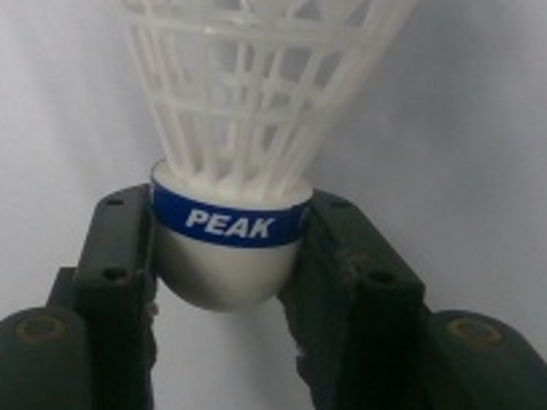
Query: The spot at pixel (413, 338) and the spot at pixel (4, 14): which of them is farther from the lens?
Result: The spot at pixel (4, 14).
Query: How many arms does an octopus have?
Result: Eight arms
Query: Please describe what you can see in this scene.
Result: A white plastic shuttlecock with a blue band reading "PEAK" sits between two dark gripper jaws. Its rounded base points down and its open mesh skirt flares upward. The background is a plain, pale grey surface.
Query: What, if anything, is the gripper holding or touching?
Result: The gripper is holding a white shuttlecock by its base.
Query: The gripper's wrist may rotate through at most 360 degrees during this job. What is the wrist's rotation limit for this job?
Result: 360 degrees
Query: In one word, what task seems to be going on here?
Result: Grasping
